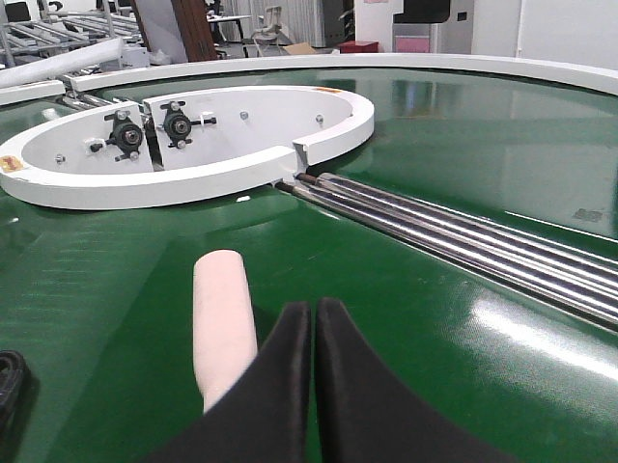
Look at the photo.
Estimate the distance between the camera and the point at 132,443. In centimeters, please. -> The distance between the camera and the point at 132,443 comes out to 29.0 centimetres.
Guess how far the point at 155,62 is from the lens. In centimeters, please. -> Looking through the camera, the point at 155,62 is about 206.1 centimetres away.
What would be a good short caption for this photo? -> Metallic rods and a white curved rim on a shiny green surface.
Work out which of the point at 55,68 and the point located at 224,309 is closer to the camera. -> Comparing how far the point at 55,68 and the point located at 224,309 are from the camera, the nearer is the point located at 224,309.
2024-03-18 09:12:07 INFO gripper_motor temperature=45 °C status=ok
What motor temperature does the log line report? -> 45 °C
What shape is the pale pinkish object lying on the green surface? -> A long strip with a rounded end
does the point at 496,230 exceed 90 centimetres in distance from the camera
(yes/no) -> No.
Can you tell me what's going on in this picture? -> A glossy dark green surface holds a pale pinkish rounded strip, a row of thin metallic rods and a white curved rim with two dark knob-like parts, with more clutter in the background.
